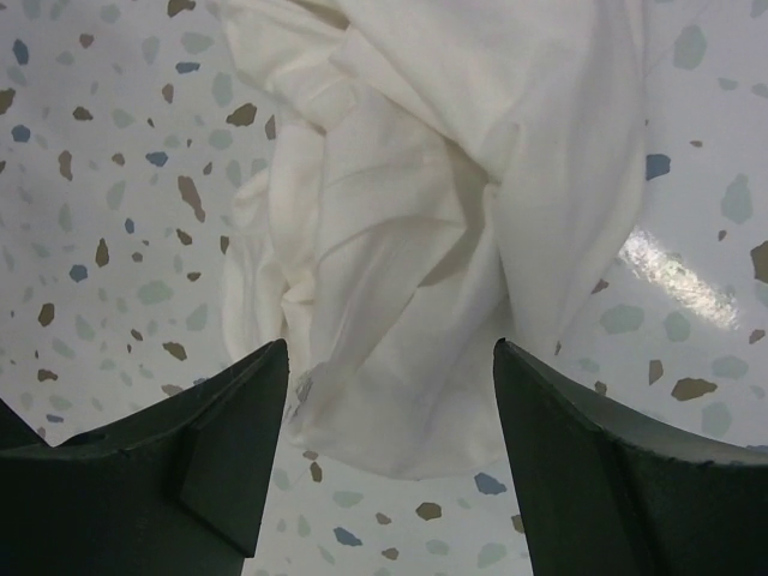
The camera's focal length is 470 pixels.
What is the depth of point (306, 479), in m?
0.306
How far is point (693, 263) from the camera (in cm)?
22.9
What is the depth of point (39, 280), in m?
0.333
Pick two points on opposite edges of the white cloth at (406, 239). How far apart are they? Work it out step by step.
Real size: about 20.2 cm
Opposite edges: (234, 239), (624, 239)
Apparent size = 624 - 234 = 390 px
